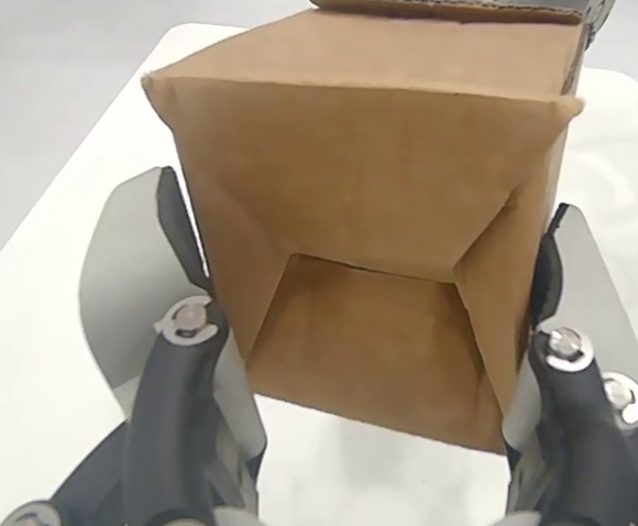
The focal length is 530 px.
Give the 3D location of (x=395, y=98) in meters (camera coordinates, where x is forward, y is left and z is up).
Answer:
(0.085, -0.013, 0.027)

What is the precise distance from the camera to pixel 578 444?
7.4 centimetres

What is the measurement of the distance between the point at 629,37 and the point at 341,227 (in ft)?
7.507

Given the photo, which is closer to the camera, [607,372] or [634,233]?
[607,372]

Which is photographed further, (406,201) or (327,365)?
(327,365)

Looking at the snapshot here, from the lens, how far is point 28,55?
1821 mm

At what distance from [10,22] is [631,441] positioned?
95.72 inches

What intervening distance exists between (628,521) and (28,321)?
40.0cm

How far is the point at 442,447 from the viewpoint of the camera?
321 millimetres

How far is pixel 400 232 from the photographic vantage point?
0.100 meters

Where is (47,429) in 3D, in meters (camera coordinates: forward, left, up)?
(0.336, 0.161, -0.099)

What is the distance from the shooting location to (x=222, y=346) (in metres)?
0.093

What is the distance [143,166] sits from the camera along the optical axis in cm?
48.9

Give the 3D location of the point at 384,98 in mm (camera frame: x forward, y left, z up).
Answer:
(85, -11, 27)

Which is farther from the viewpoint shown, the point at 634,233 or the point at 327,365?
the point at 634,233

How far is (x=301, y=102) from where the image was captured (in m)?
0.090

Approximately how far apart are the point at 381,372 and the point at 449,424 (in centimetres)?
1.9

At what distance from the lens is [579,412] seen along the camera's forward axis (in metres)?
0.078

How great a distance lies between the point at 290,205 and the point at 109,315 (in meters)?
0.038

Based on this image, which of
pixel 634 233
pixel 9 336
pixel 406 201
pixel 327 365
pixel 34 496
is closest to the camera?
pixel 406 201

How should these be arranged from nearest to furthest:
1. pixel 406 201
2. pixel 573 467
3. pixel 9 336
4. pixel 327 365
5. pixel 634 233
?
pixel 573 467
pixel 406 201
pixel 327 365
pixel 9 336
pixel 634 233

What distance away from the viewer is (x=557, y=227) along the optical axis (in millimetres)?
109

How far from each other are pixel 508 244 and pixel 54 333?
0.361 m
